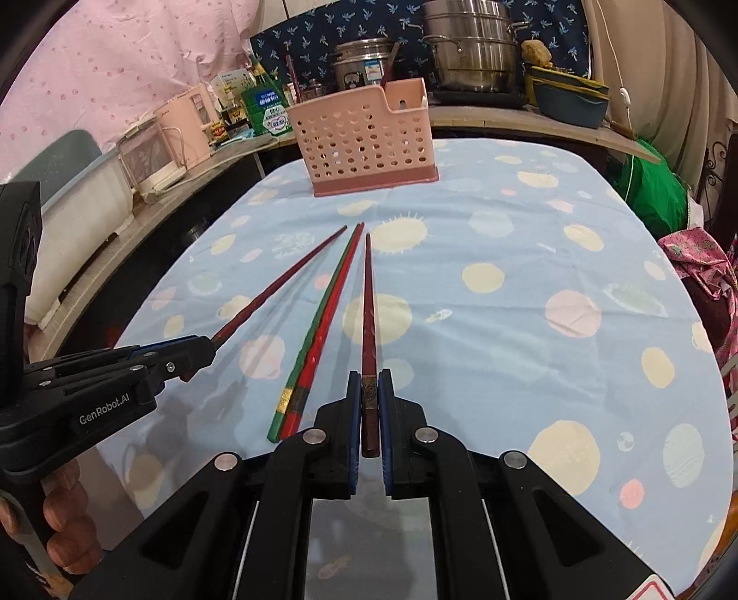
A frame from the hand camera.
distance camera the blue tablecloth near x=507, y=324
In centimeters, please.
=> About 18.4 cm
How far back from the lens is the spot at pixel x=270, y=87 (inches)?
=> About 23.2 in
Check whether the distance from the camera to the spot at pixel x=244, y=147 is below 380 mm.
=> Nope
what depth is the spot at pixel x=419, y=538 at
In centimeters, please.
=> About 10.9 cm
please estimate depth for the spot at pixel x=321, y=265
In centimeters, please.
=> About 27.5 cm
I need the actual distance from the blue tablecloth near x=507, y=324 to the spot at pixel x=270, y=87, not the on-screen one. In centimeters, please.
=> About 84.7 cm
